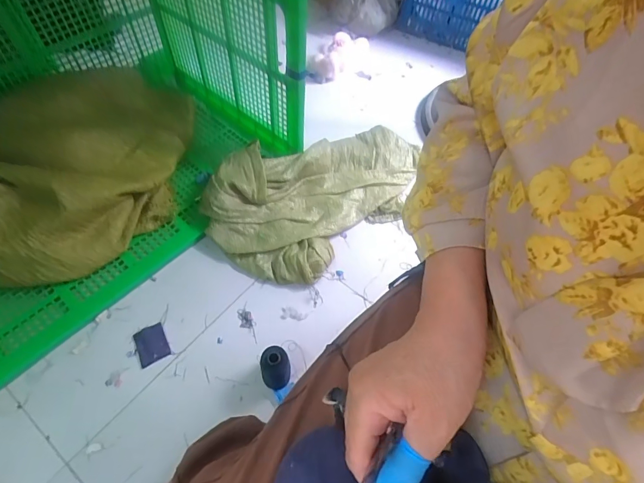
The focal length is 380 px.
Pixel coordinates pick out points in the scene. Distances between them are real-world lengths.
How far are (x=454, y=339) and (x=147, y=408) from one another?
705 mm

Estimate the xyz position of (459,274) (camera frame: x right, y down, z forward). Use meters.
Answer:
(0.097, 0.023, 0.267)

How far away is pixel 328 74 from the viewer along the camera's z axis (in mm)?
1326

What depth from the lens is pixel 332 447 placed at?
0.262 m

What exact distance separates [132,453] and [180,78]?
1.045 metres

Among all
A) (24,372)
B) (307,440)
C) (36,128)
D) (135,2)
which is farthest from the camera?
(135,2)

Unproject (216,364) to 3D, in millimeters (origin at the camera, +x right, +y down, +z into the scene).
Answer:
(-220, 256, 791)

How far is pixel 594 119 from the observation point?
0.181 metres

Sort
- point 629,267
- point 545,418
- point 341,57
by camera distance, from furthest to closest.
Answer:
point 341,57, point 545,418, point 629,267

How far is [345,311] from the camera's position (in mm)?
876

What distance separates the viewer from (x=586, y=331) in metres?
0.179

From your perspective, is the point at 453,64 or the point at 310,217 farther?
the point at 453,64

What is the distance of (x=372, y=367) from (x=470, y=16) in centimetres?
148.5

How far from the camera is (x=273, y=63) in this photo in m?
0.909

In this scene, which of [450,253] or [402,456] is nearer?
[402,456]

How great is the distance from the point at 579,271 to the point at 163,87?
1.338m

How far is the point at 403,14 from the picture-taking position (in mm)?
1476

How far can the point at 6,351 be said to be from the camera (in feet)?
2.502

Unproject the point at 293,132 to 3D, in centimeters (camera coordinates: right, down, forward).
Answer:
(-7.8, -29.8, 104.0)

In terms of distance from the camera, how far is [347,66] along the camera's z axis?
133.8 cm

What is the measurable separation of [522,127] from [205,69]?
3.610ft

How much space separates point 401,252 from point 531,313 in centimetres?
75.7

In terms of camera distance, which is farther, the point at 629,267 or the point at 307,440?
the point at 307,440
